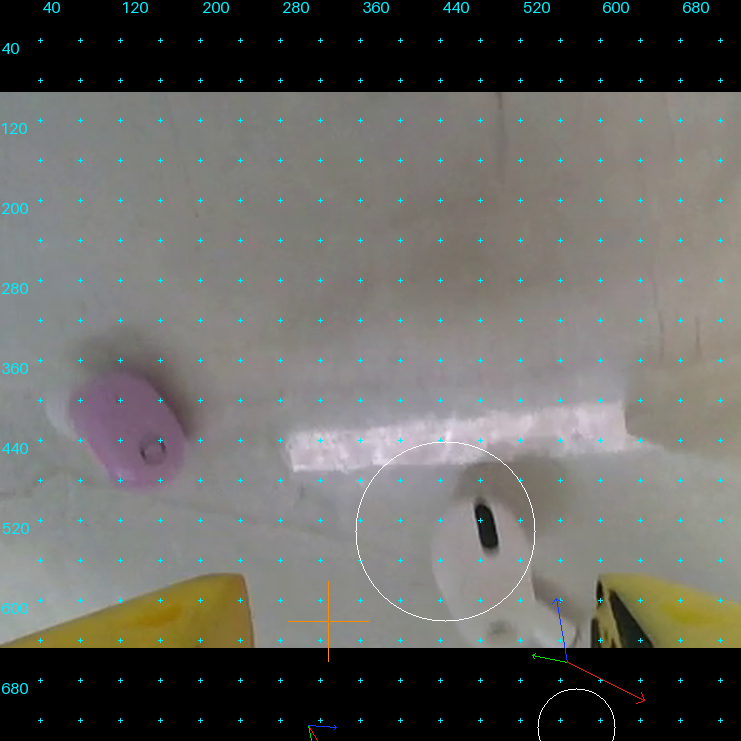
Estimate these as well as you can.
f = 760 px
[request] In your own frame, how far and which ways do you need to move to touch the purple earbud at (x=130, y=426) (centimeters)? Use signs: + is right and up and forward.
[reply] (-4.8, +0.2, +3.8)
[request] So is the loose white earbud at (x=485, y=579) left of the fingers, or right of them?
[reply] right
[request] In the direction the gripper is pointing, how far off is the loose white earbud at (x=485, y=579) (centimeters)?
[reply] 2.4
